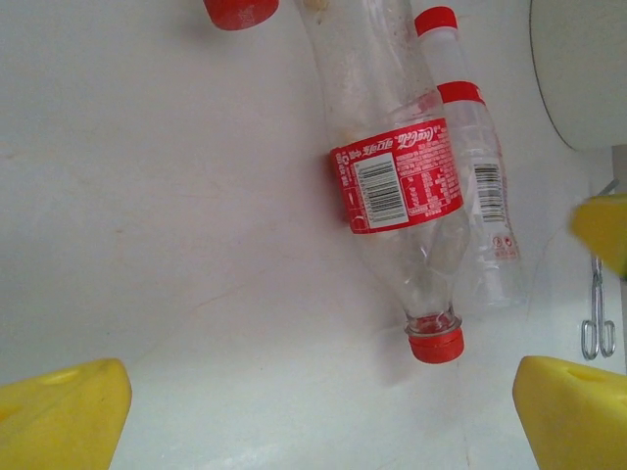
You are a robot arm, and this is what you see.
What advance is still needed to bring the fingertips level with the red-capped bottle @ (402, 176)? 0.101m forward.
to point at the red-capped bottle @ (402, 176) how must the gripper move in left right and up down Move 0.038m to the right and 0.020m up to align with the red-capped bottle @ (402, 176).
